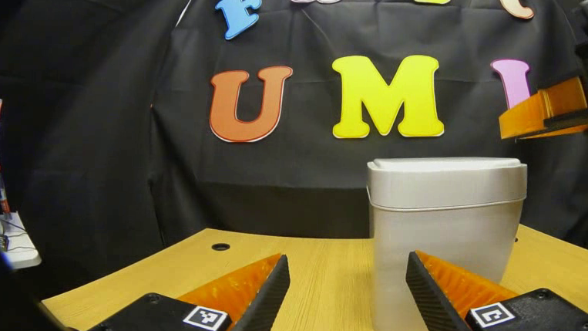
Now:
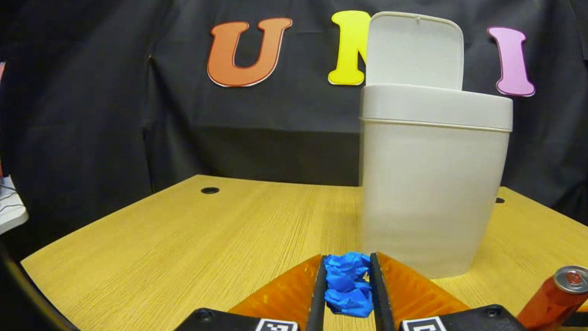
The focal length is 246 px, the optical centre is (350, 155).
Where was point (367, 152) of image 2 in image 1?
[378, 236]
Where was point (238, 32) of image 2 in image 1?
[238, 82]
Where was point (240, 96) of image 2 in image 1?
[245, 152]
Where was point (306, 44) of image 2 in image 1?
[308, 95]
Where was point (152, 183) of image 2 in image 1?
[163, 236]
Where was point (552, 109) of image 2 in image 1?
[561, 138]
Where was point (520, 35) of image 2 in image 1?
[524, 66]
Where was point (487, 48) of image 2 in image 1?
[492, 84]
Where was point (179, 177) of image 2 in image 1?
[190, 231]
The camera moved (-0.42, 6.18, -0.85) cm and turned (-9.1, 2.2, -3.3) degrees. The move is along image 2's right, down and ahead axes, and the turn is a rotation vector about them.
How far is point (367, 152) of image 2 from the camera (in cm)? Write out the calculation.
Same point in image 1: (378, 236)
Lens distortion: too large to triangulate
Depth by eye ≈ 26.6 cm
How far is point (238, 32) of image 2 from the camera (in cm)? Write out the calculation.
Same point in image 1: (238, 82)
Lens distortion: too large to triangulate
Depth by eye ≈ 66.7 cm
